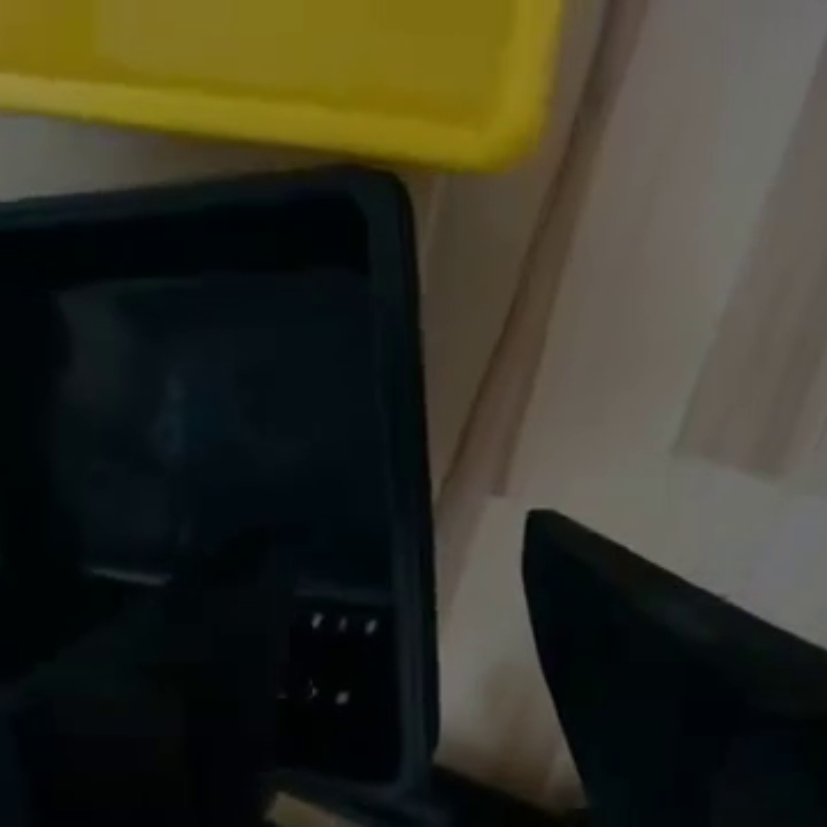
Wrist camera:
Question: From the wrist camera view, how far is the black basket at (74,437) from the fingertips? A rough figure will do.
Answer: 17 centimeters.

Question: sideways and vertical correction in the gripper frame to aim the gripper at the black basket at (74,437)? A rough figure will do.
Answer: 10 centimeters to the left / 3 centimeters down.

